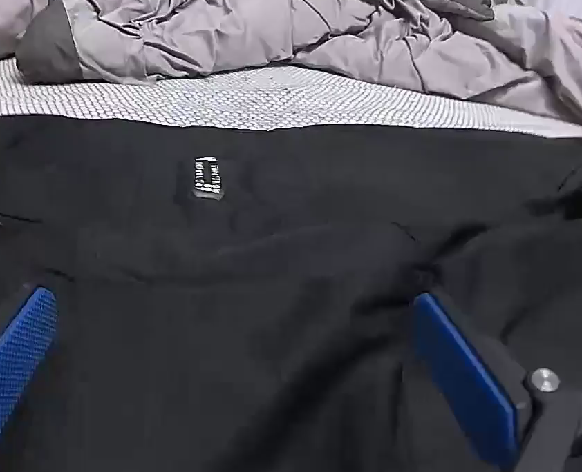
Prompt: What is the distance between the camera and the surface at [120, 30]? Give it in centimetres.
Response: approx. 53.8 cm

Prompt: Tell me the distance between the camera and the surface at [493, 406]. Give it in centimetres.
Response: approx. 7.3 cm

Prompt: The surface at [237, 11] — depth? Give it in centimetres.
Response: approx. 63.4 cm

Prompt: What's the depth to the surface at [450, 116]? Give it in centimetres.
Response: approx. 58.4 cm

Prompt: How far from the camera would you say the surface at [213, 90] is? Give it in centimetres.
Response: approx. 53.5 cm

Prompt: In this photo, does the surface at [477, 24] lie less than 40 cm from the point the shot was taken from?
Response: no

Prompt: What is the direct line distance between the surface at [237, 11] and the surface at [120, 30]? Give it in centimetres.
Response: approx. 20.2 cm

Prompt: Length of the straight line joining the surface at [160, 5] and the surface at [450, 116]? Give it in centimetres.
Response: approx. 50.6 cm

